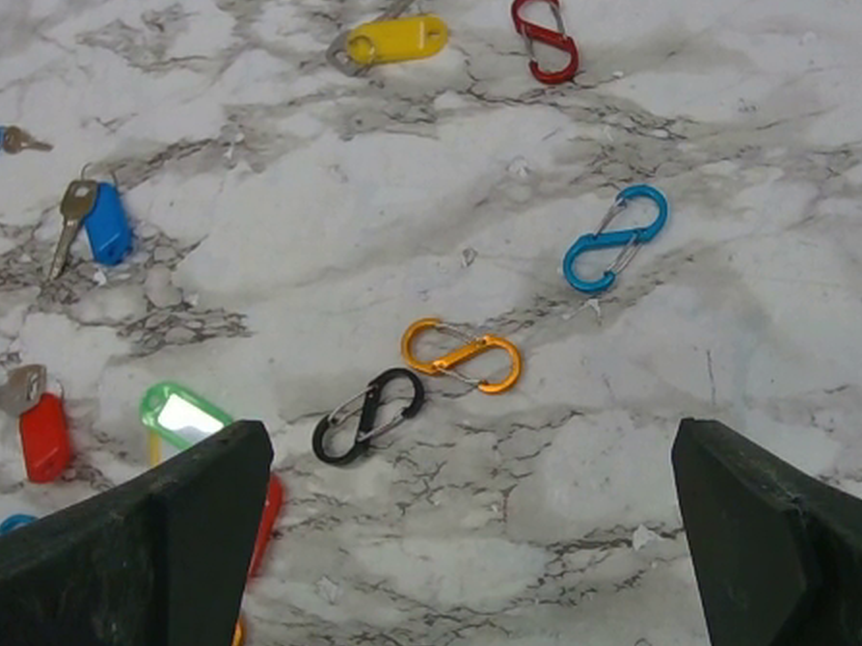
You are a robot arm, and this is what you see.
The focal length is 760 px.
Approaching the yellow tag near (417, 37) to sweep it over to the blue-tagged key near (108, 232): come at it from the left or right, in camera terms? right
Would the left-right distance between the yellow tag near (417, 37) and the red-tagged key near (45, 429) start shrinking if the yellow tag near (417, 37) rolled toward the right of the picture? no
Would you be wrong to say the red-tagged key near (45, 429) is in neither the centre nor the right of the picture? no
